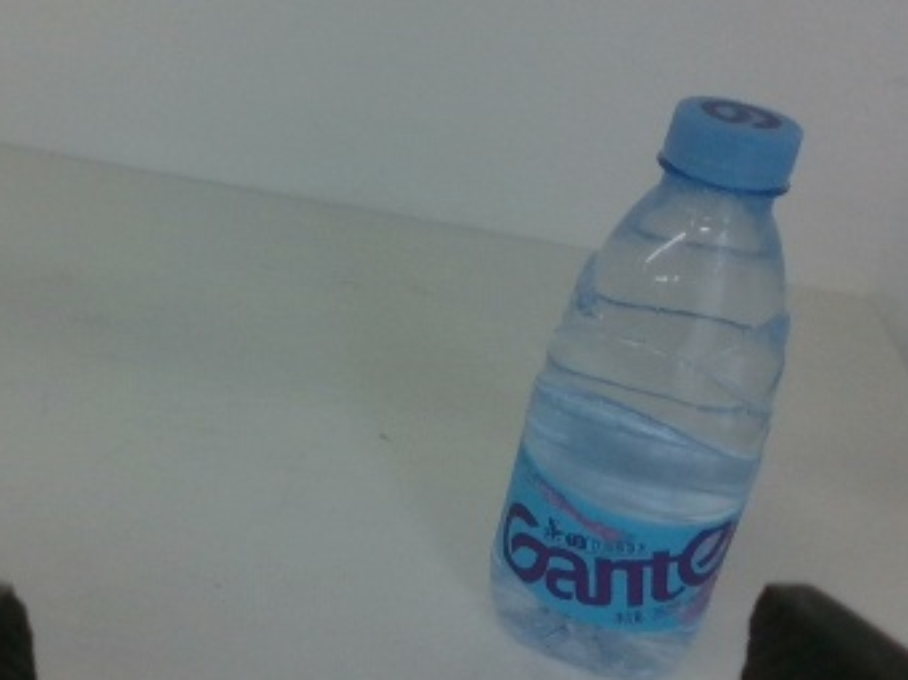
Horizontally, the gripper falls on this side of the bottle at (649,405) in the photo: left
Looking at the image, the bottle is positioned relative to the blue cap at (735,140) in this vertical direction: down.
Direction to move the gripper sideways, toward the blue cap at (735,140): right.
